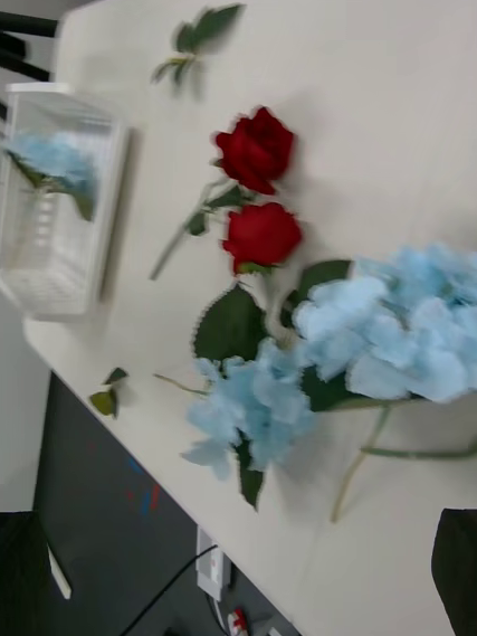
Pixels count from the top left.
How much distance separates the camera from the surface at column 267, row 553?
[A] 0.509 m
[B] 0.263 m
A
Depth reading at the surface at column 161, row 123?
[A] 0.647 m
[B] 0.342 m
A
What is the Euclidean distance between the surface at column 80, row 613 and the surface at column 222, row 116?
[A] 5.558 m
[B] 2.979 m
B
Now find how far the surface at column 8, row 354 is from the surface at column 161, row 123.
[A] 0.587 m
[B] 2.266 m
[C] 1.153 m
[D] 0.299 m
B
